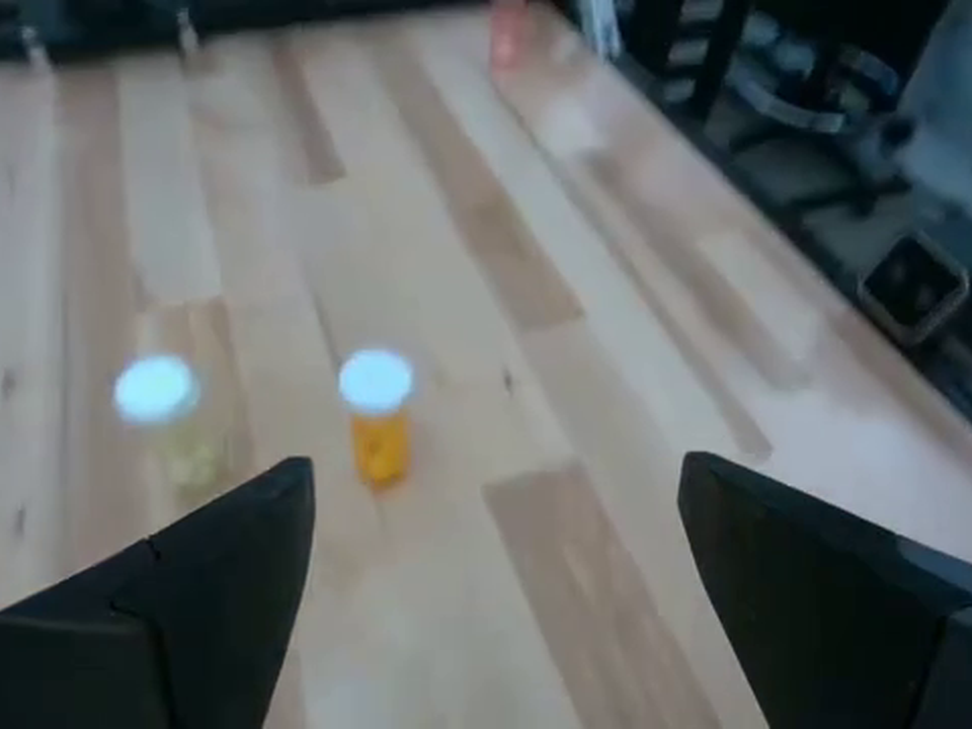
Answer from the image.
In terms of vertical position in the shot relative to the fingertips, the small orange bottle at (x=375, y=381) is further up.
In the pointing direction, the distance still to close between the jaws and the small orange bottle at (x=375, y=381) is 122 mm.
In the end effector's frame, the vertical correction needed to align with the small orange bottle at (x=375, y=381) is 28 mm down.
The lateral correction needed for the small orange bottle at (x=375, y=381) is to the left.
